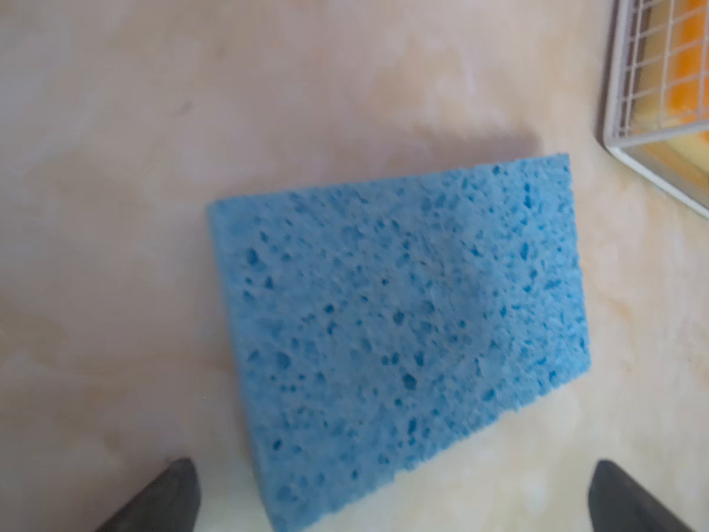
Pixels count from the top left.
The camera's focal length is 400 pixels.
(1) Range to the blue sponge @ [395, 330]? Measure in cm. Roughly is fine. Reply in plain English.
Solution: The camera is separated from the blue sponge @ [395, 330] by 11 cm.
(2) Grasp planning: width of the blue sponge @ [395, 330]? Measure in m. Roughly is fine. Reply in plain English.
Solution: A gripper closing on the blue sponge @ [395, 330] needs an opening of about 0.07 m.
